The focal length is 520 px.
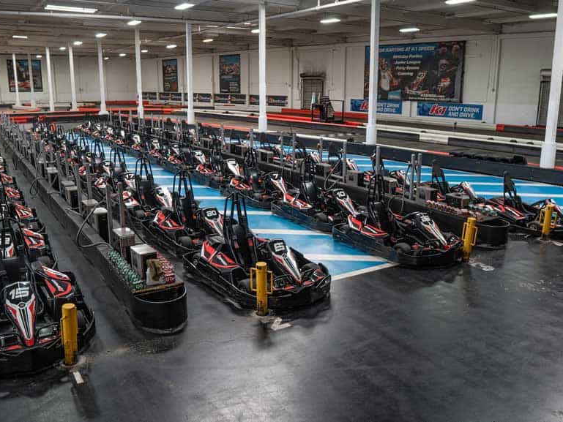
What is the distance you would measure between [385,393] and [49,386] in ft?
9.04

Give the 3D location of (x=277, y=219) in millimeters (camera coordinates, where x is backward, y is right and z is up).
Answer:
(-9919, -81, -167)

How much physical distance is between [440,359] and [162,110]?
32745mm

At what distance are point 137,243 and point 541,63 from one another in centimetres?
2004

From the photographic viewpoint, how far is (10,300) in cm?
487

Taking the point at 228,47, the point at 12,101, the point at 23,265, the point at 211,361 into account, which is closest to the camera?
the point at 211,361

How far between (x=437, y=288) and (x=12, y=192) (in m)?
7.34

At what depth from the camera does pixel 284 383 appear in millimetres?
4383

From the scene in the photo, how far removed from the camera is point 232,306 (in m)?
5.94

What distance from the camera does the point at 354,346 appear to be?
5001 mm

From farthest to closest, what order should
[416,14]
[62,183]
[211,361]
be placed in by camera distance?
[416,14]
[62,183]
[211,361]

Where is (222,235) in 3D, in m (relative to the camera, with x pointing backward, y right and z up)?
(-7.12, -0.79, -0.33)

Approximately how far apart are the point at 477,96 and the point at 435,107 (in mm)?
2495

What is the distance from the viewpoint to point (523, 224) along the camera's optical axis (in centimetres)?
876

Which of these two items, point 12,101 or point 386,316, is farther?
point 12,101

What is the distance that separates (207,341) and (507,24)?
21.4 m

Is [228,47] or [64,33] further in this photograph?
[228,47]

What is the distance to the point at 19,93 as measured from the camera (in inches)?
1722

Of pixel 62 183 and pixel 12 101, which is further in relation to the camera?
pixel 12 101

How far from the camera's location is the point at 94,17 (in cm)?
1995

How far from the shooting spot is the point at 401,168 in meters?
15.5

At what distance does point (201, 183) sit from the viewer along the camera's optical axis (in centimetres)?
1330

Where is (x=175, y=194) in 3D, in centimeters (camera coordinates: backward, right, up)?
(-828, -167, 25)
